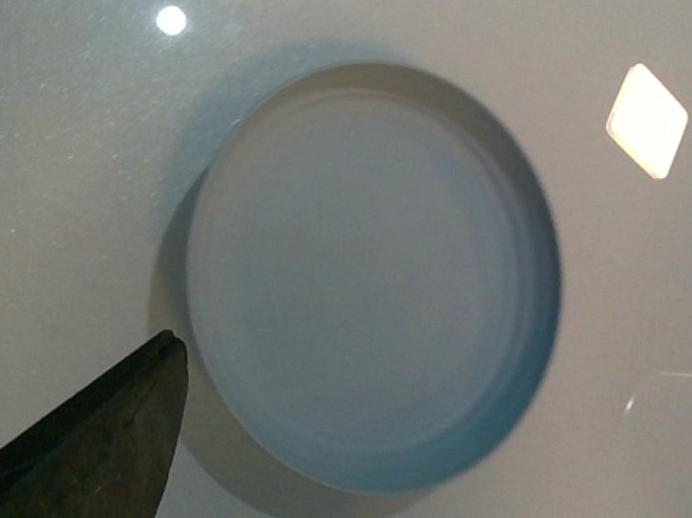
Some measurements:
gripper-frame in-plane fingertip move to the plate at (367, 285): left: 23 mm, then down: 123 mm
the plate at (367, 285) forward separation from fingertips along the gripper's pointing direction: 191 mm
